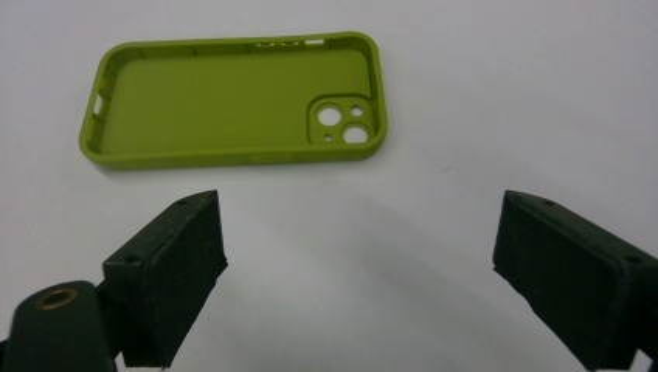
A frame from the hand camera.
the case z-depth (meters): 0.185
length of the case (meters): 0.154
